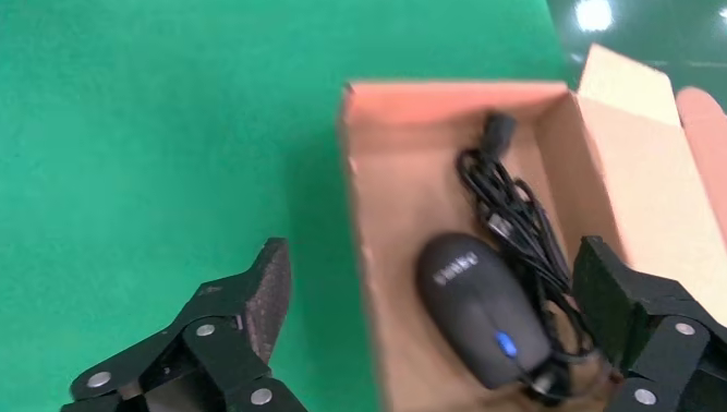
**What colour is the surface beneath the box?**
The surface beneath the box is green.

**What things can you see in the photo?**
I can see an open cardboard box holding a computer mouse and a bundled cable, a green surface, and two black gripper fingers.

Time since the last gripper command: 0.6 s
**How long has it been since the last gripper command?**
It has been 0.6 seconds since the last gripper command.

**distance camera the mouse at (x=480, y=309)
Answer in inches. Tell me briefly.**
Close to 11.2 inches.

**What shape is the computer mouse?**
A rounded oval

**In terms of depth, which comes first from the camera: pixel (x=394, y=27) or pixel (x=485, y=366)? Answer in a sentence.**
It looks like pixel (x=485, y=366) is nearer.

